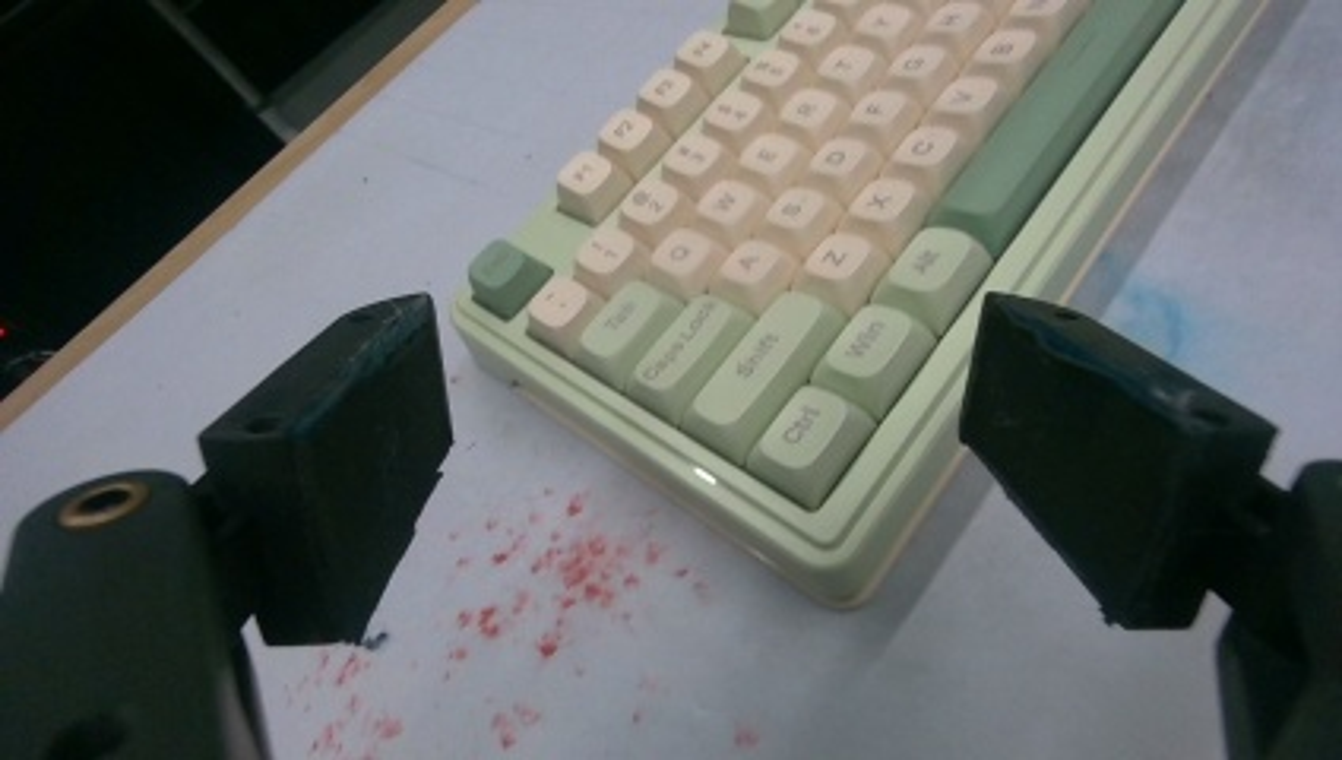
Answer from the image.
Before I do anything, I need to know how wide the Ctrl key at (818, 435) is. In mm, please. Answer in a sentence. A grasp on the Ctrl key at (818, 435) requires a jaw opening of about 17 millimetres.
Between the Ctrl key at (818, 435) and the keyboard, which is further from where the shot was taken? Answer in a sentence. Of the keyboard and the Ctrl key at (818, 435), the one sitting further away is the keyboard.
